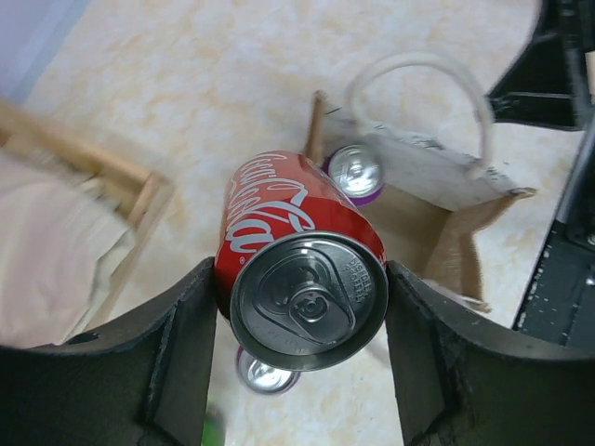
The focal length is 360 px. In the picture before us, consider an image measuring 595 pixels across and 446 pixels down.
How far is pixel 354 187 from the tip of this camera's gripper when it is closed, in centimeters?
22.5

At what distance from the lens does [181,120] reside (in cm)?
48.2

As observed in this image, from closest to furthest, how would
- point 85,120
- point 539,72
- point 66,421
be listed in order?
1. point 66,421
2. point 539,72
3. point 85,120

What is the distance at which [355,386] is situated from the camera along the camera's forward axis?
444 mm

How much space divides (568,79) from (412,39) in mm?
338

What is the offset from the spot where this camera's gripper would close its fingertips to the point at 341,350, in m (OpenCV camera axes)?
(0.013, 0.026, -0.022)

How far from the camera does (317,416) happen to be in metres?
0.44

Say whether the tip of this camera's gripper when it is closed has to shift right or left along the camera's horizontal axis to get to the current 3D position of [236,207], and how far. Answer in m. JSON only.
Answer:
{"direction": "left", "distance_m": 0.027}

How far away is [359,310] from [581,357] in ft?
0.27

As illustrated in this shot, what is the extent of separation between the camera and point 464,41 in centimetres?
51.6

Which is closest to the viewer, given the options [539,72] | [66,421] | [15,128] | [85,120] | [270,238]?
[66,421]

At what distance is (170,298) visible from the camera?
0.10 m

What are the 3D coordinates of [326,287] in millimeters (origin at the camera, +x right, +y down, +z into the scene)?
(8, 21, 117)

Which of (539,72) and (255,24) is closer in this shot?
(539,72)

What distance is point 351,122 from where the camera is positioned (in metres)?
0.34

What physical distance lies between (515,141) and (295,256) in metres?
0.50

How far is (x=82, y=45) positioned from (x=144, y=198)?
0.26m

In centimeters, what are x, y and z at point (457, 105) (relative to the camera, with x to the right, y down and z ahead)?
(21.6, -16.4, 50.2)

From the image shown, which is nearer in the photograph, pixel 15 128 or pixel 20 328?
pixel 20 328

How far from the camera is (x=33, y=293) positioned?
0.37 meters

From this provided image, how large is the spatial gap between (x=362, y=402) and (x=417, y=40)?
49.4 centimetres

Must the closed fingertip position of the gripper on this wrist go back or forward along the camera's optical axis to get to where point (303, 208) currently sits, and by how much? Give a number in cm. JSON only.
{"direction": "back", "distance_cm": 3.1}

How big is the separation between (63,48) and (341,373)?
1.859 ft

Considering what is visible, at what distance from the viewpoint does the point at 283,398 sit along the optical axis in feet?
1.44

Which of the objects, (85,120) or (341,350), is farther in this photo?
(85,120)

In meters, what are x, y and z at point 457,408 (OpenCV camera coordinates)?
(0.032, 0.038, 0.073)

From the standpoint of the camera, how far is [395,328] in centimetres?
12.3
